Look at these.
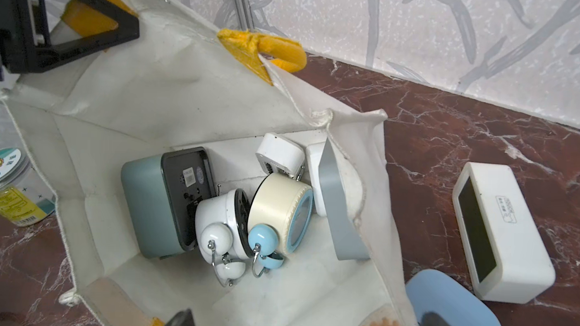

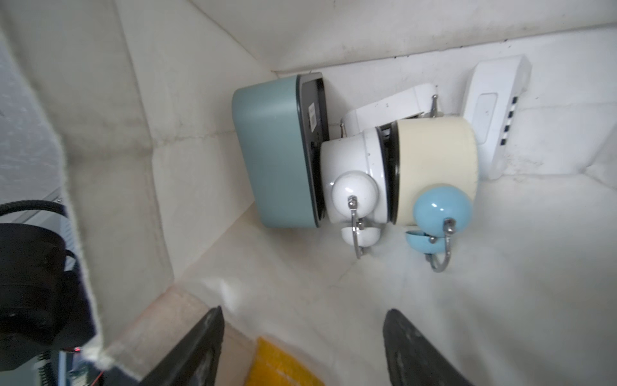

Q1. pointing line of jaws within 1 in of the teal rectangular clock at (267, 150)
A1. no

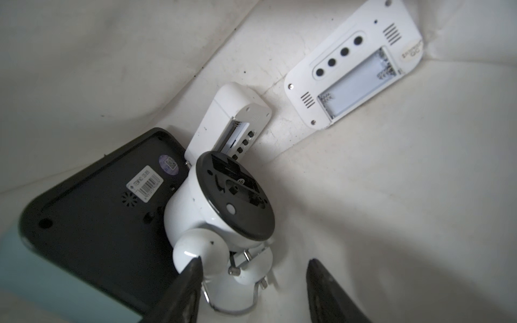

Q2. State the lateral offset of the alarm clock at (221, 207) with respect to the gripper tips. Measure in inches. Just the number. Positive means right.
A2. -0.9

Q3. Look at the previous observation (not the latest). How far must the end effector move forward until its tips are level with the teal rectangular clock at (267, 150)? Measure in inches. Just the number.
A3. 2.8

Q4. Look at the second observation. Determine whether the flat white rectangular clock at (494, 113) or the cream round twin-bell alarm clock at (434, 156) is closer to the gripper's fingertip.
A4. cream round twin-bell alarm clock

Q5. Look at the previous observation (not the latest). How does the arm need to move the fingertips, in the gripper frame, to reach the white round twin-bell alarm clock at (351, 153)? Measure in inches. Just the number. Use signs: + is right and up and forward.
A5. (1.5, 1.5, 4.3)

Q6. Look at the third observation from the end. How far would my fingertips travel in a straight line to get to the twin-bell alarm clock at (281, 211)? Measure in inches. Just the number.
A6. 8.4

